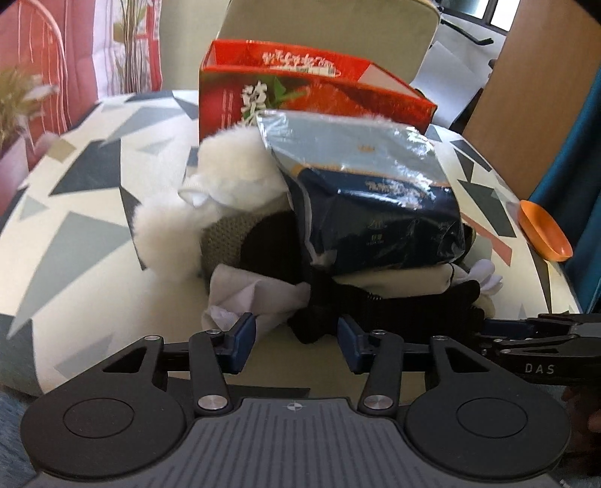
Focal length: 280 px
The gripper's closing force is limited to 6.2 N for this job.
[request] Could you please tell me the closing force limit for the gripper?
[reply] 6.2 N
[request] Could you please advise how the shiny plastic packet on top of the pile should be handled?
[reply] Grip gently, avoid tearing it
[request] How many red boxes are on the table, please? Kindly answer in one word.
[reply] One
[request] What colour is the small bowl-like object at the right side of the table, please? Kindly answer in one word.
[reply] Orange
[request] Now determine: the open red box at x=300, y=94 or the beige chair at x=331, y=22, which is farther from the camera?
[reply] the beige chair
